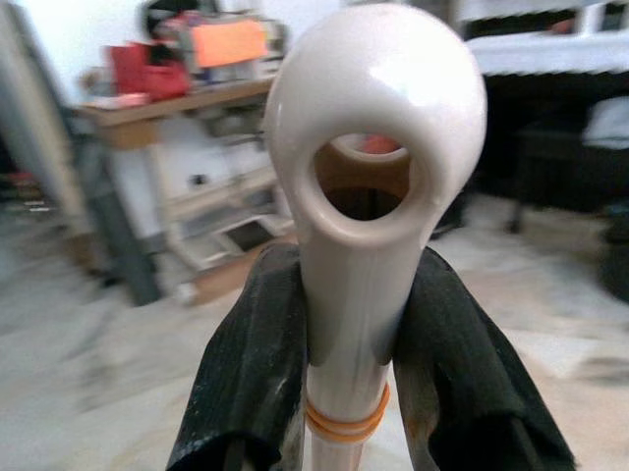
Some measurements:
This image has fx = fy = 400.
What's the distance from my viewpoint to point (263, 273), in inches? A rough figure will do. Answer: Approximately 3 in.
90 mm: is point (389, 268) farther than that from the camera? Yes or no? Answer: No.
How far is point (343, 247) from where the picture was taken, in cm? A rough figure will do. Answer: Approximately 6 cm.
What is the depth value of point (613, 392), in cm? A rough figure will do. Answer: Approximately 86 cm.
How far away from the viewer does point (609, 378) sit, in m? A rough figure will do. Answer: Approximately 0.88 m.
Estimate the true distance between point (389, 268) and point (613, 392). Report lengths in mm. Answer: Approximately 1068 mm.
